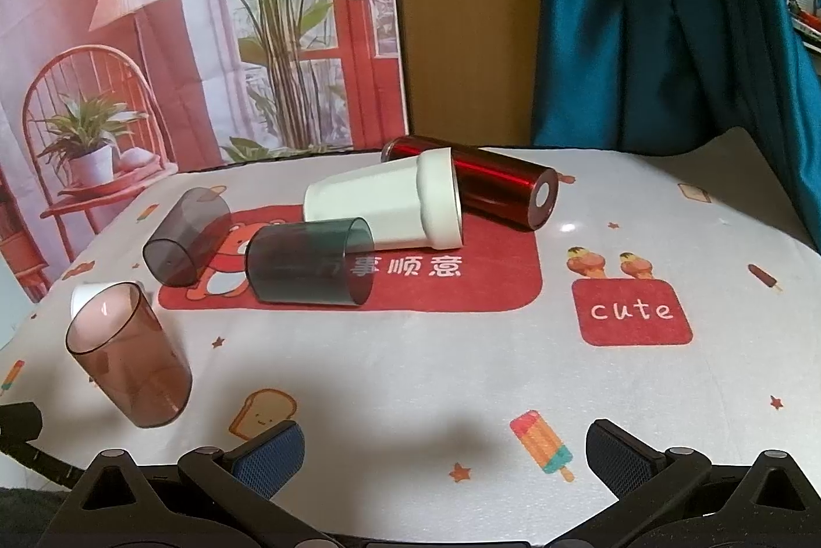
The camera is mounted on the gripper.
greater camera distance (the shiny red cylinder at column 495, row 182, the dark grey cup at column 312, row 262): The shiny red cylinder
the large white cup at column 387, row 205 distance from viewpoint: 34 cm
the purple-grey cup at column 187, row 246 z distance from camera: 35 cm
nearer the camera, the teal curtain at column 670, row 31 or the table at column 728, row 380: The table
